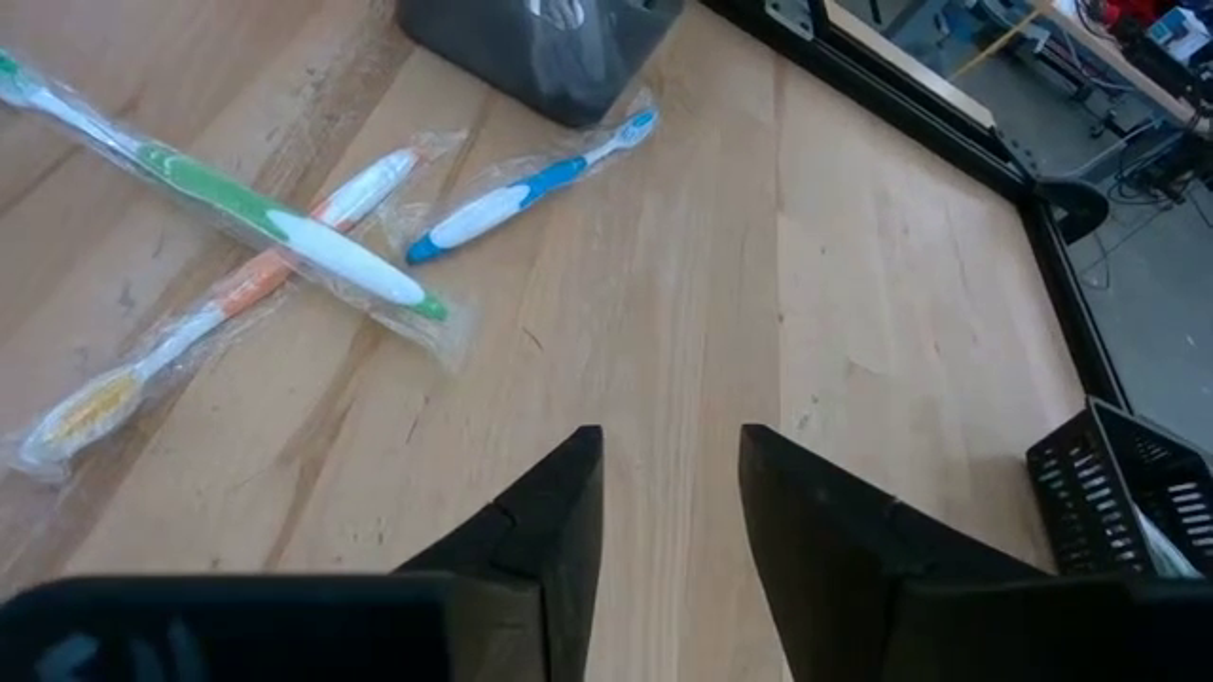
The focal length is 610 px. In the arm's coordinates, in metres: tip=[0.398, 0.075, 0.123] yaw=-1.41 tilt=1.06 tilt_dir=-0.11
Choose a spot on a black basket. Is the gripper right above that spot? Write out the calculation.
Black basket: pixel (1105, 461)
Where the gripper would land: (487, 605)
Offset right in the picture ≈ 0.325 m
Offset up in the picture ≈ 0.097 m
Picture right, in the arm's axes = (cos(yaw), sin(yaw)) = (cos(-1.41), sin(-1.41)) = (0.160, -0.987)
Picture up, in the arm's axes = (-sin(yaw), cos(yaw)) = (0.987, 0.160)
Move = offset right × picture right + offset up × picture up = 0.325 × (0.160, -0.987) + 0.097 × (0.987, 0.160) = (0.148, -0.305) m
New position = tip + move = (0.398, 0.075) + (0.148, -0.305) = (0.546, -0.230) m
Length of the move = √(0.148² + (-0.305)²) = 0.339 m
Lined up (within 0.02 m)? 0.339 ≥ 0.02, so no
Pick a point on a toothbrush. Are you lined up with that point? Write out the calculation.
Toothbrush: pixel (482, 215)
Where the gripper would land: (487, 605)
Offset right in the picture ≈ -0.027 m
Offset up in the picture ≈ 0.156 m
Picture right, in the arm's axes = (cos(yaw), sin(yaw)) = (cos(-1.41), sin(-1.41)) = (0.160, -0.987)
Picture up, in the arm's axes = (-sin(yaw), cos(yaw)) = (0.987, 0.160)
Move = offset right × picture right + offset up × picture up = -0.027 × (0.160, -0.987) + 0.156 × (0.987, 0.160) = (0.150, 0.052) m
New position = tip + move = (0.398, 0.075) + (0.150, 0.052) = (0.548, 0.127) m
Length of the move = √(0.150² + 0.052²) = 0.159 m
Lined up (within 0.02 m)? 0.159 ≥ 0.02, so no
